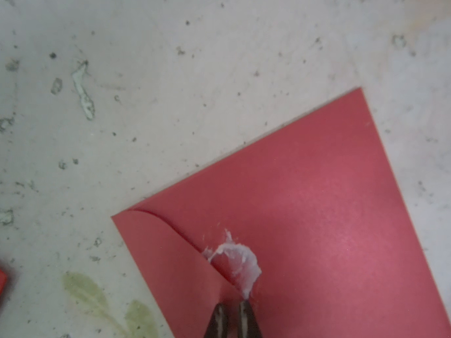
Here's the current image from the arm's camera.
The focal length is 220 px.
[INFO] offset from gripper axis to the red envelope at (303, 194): 0.03 m right; 0.05 m up
